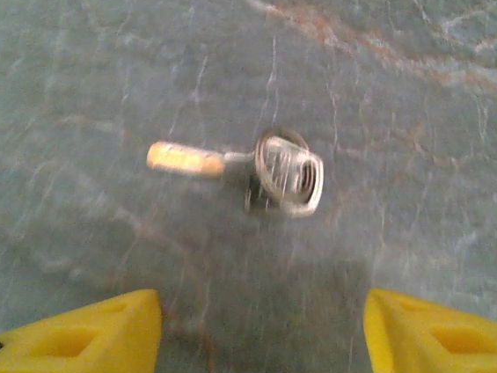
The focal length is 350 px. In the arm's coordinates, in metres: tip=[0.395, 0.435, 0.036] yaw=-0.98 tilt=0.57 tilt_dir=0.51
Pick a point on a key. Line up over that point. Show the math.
Key: pixel (281, 172)
Going straight down, the gripper lands at: (261, 297)
Offset right in the picture ≈ 0.006 m
Offset up in the picture ≈ 0.038 m
Picture right, in the arm's axes = (cos(yaw), sin(yaw)) = (cos(-0.98), sin(-0.98)) = (0.557, -0.830)
Picture up, in the arm's axes = (-sin(yaw), cos(yaw)) = (0.830, 0.557)
Move = offset right · picture right + offset up · picture up = 0.006 · (0.557, -0.830) + 0.038 · (0.830, 0.557) = (0.035, 0.016) m
Goal = tip + move = (0.395, 0.435) + (0.035, 0.016) = (0.430, 0.451) m
Length of the move = √(0.035² + 0.016²) = 0.038 m
Already lined up (within 0.02 m)? 0.038 ≥ 0.02, so no
